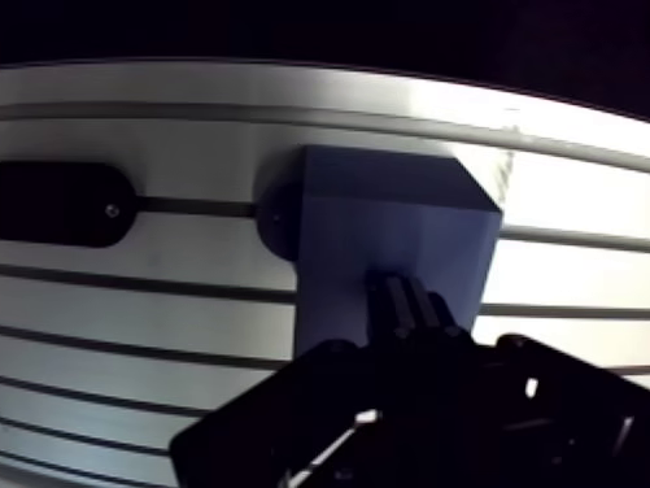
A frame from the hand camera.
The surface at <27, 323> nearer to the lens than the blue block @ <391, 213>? no
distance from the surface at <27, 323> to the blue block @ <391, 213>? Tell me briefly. Around 0.252m, point to point.
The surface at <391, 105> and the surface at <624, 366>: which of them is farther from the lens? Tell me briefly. That would be the surface at <624, 366>.
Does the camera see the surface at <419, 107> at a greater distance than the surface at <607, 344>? no
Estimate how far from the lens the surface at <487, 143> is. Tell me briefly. It's 0.238m away.
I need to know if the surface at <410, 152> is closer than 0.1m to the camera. no
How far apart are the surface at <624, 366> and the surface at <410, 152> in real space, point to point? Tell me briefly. Looks like 0.232m.
